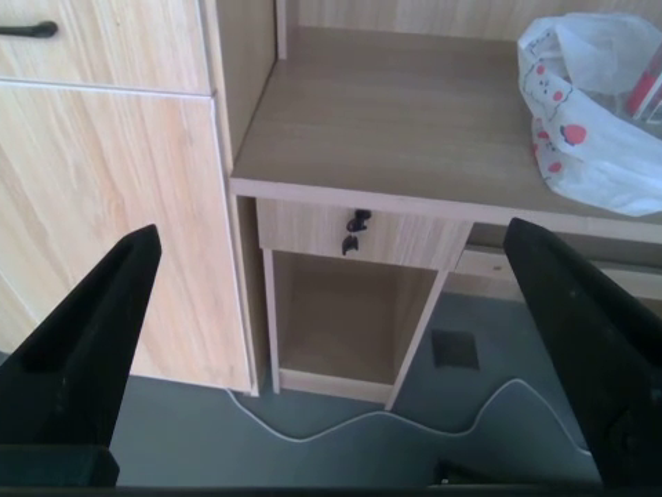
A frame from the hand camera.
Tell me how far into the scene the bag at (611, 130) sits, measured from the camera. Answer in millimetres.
About 541 mm.
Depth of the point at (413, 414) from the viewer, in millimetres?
About 1092 mm.
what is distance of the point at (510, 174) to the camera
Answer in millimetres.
About 620 mm.
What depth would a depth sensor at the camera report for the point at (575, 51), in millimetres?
About 688 mm.
